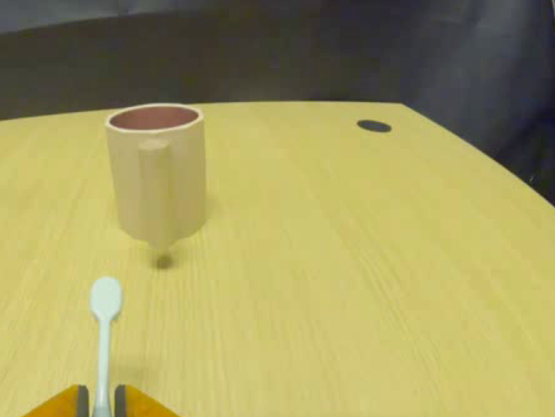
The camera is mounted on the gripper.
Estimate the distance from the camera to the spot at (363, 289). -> 28.3 cm.
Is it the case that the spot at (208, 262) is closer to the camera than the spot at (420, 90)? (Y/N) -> Y.
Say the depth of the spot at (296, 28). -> 61.0 cm.
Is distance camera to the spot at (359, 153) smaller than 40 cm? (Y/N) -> N.
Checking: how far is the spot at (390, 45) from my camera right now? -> 64.8 cm.
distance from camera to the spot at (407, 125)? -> 60.7 cm.
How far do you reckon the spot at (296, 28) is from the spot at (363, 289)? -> 50.8 cm.
